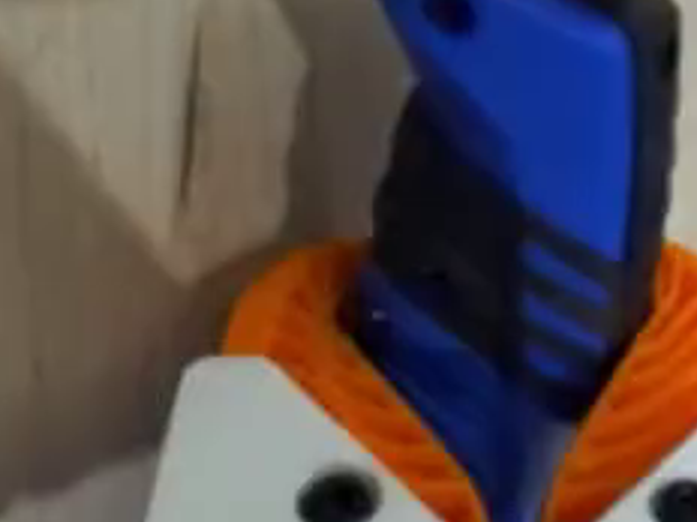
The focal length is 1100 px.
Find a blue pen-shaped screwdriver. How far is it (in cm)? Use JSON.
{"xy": [515, 136], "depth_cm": 15.7}
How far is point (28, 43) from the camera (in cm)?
15.4
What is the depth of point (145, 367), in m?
0.184
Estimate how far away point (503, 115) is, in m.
0.157
